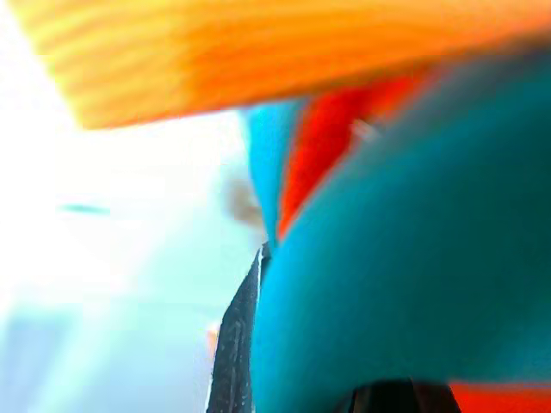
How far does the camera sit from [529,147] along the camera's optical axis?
0.043m

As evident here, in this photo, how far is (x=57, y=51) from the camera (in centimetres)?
6.0

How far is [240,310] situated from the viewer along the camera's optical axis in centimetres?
7.5

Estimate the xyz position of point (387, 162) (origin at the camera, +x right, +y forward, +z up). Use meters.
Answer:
(0.017, 0.050, 0.006)

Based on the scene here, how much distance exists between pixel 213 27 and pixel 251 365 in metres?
0.057

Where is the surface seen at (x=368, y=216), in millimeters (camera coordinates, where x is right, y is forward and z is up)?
(14, 49, -1)

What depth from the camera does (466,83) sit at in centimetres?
4.6

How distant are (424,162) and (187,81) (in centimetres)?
4.0

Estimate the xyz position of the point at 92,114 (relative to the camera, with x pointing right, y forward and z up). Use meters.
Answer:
(-0.034, 0.063, 0.017)

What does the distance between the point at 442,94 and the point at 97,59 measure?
5.6 cm

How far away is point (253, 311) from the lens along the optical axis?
0.068 meters

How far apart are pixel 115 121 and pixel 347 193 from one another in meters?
0.044

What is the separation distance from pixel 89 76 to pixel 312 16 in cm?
4.1

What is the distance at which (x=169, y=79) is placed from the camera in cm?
5.8

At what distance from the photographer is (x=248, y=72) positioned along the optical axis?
54 mm

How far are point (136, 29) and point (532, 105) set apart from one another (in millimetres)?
59

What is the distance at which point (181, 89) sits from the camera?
5.8cm

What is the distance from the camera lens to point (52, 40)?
5.9 cm
